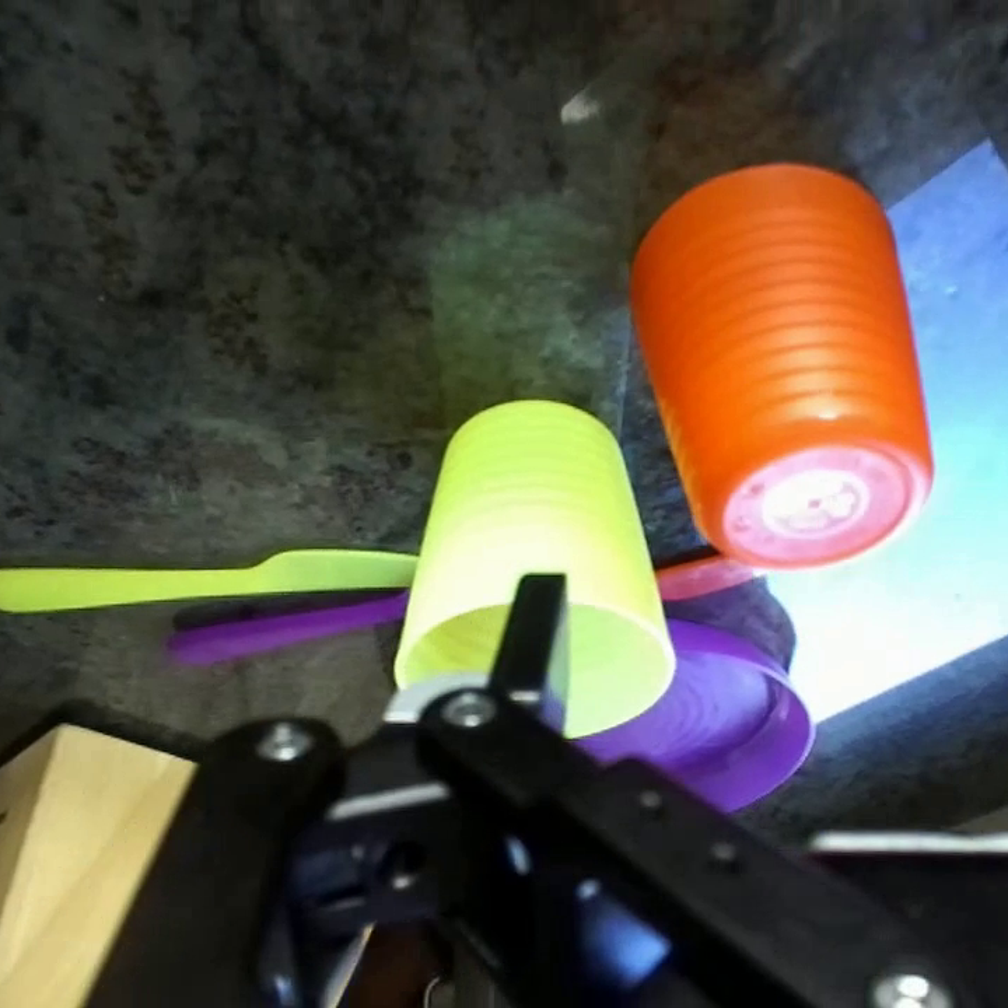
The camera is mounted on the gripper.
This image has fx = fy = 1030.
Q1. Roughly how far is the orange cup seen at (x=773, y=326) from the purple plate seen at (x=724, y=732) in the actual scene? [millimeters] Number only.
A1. 298

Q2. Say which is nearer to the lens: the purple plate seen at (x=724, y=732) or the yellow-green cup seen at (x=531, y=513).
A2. yellow-green cup

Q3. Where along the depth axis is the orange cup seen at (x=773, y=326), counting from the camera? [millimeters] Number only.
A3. 235

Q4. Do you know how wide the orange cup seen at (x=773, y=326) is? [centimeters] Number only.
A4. 6

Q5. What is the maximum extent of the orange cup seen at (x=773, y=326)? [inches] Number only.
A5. 4

